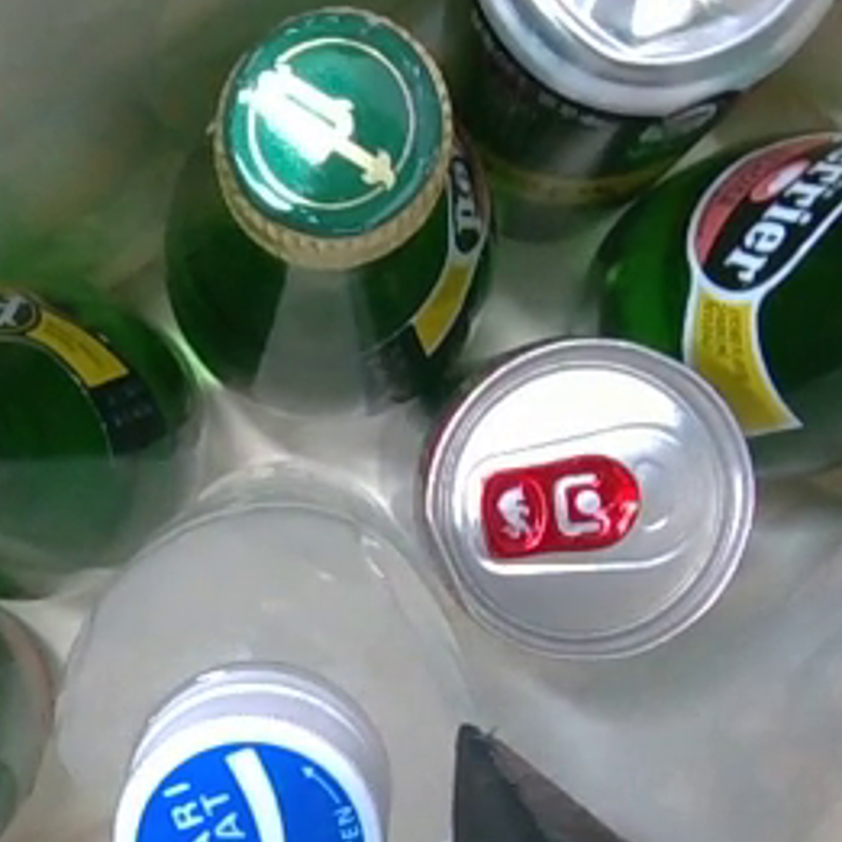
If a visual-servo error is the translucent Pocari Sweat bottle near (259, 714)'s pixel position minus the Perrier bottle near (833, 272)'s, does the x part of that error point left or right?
Left
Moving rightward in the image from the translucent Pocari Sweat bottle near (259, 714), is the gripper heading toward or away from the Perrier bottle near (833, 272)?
Toward
